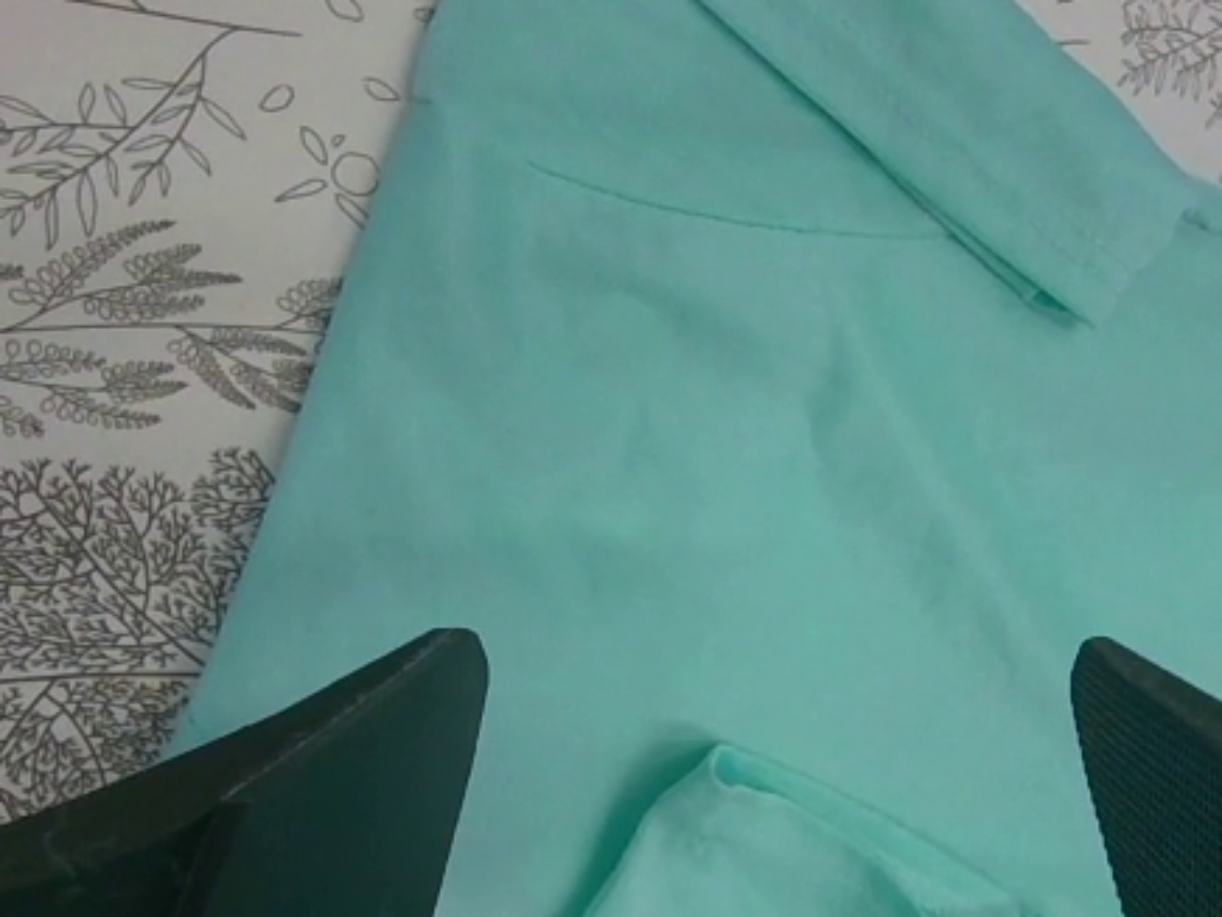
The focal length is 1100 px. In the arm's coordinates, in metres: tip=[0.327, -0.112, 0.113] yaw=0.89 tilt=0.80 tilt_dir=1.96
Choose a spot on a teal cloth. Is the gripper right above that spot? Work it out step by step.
Teal cloth: pixel (797, 371)
Spot straight below the gripper: (576, 529)
Offset right in the image ≈ 0.052 m
Offset up in the image ≈ 0.032 m
Image right, in the arm's axes = (cos(yaw), sin(yaw)) = (cos(0.89), sin(0.89)) = (0.629, 0.777)
Image up, in the arm's axes = (-sin(yaw), cos(yaw)) = (-0.777, 0.629)
Move = offset right * image right + offset up * image up = 0.052 * (0.629, 0.777) + 0.032 * (-0.777, 0.629) = (0.008, 0.061) m
New position = tip + move = (0.327, -0.112) + (0.008, 0.061) = (0.335, -0.051) m
Length of the move = sqrt(0.008^2 + 0.061^2) = 0.062 m
Lined up (within 0.02 m)? 0.062 >= 0.02, so no
